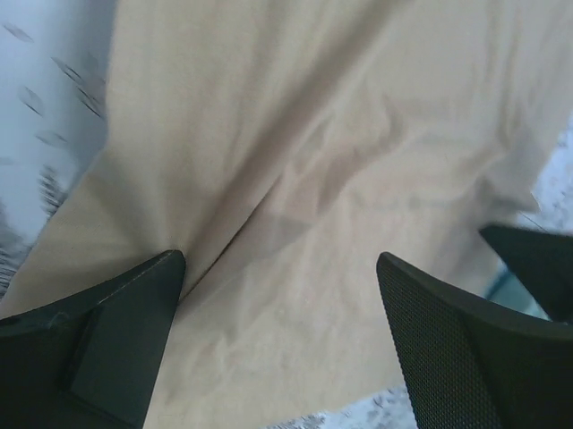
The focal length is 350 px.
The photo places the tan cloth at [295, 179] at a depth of 17.1 centimeters.
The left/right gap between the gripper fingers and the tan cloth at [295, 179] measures 0.9 centimeters right.
